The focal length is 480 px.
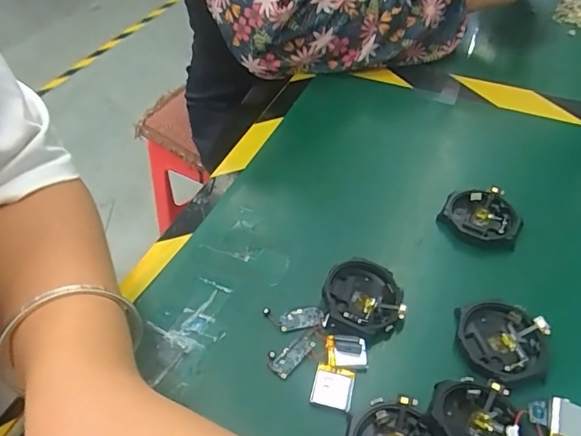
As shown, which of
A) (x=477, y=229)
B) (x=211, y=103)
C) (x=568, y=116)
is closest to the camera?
(x=477, y=229)

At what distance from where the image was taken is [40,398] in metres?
0.169

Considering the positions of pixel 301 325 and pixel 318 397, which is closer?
pixel 318 397

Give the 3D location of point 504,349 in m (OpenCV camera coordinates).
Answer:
(0.126, 0.077, 0.280)

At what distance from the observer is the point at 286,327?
0.291m

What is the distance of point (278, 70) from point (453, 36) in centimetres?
17.7

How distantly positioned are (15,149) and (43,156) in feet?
0.059

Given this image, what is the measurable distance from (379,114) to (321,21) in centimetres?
10.3

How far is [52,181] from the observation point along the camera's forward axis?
0.283 m

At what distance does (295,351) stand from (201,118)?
1.759ft

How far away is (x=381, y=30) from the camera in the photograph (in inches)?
18.12

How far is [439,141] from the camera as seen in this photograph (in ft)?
1.445

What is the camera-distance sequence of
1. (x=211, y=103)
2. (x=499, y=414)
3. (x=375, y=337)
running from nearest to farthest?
(x=499, y=414)
(x=375, y=337)
(x=211, y=103)

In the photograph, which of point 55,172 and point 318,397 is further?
point 55,172

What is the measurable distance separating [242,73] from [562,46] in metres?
0.385

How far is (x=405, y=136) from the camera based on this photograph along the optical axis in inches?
17.60

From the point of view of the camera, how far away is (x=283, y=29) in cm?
44.7

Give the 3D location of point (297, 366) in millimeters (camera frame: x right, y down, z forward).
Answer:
(4, 86, 274)

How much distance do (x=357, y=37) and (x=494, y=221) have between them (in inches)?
9.16

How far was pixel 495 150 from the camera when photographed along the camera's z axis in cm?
43.3

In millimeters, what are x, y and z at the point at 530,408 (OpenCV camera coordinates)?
(126, 100, 250)

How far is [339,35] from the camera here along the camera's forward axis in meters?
0.462
